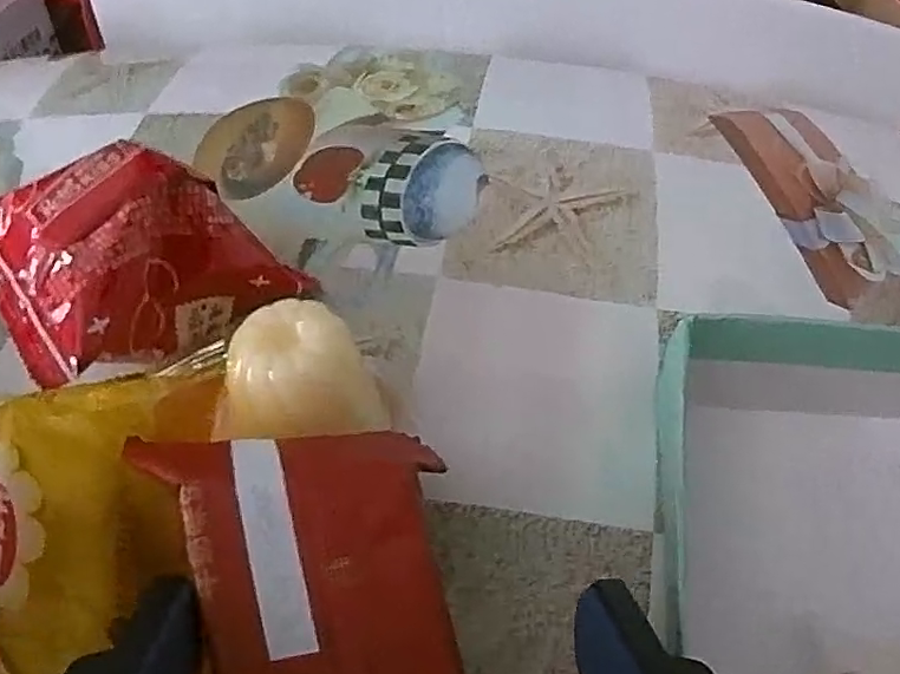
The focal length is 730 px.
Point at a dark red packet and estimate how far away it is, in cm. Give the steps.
Position in the image: (336, 627)
Opposite edges: (208, 644), (442, 585)
Span in pixels = √((442 − 208)² + (644 − 585)²) = 241 px
Physical span ≈ 3.9 cm
Distance = focal length × physical span / span in pixels = 730 × 3.9 / 241 = 11.8 cm
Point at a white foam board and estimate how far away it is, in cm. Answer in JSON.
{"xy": [489, 13], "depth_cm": 27.7}
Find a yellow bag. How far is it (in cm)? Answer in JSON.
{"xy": [17, 544], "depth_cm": 10.9}
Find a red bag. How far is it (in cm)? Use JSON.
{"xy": [123, 261], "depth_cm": 15.1}
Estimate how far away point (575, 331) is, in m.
0.186
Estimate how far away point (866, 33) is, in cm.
23.3
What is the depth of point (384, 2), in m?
0.285
